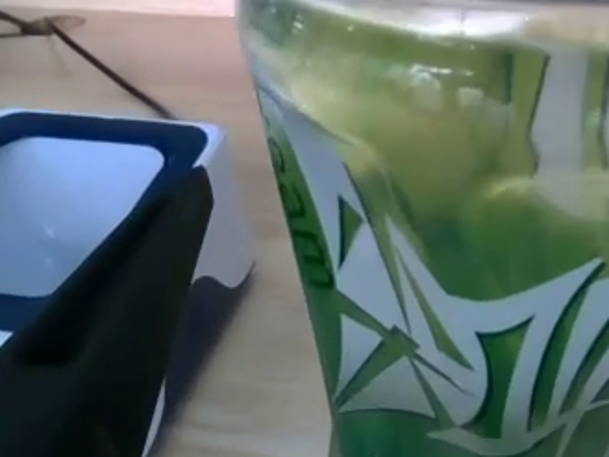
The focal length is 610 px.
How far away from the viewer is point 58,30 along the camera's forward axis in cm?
47.3

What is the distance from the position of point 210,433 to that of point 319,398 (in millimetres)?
37

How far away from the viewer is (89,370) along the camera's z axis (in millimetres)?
80

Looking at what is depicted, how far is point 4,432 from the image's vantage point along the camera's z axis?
7.1cm

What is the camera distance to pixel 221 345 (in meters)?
0.237

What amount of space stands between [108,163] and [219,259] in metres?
0.049

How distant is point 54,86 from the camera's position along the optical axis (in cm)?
42.8

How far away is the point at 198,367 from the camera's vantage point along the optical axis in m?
0.228

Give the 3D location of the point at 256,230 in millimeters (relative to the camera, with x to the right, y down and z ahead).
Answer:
(-21, 1, 284)

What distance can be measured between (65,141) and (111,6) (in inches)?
14.47

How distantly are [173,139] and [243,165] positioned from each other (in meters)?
0.115

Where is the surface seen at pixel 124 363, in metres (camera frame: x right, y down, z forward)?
(-0.024, 0.018, 0.088)

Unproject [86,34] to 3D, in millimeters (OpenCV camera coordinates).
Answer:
(-170, -154, 506)

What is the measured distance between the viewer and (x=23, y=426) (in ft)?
0.236

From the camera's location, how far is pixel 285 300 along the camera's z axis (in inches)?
9.88

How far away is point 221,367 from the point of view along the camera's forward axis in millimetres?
229
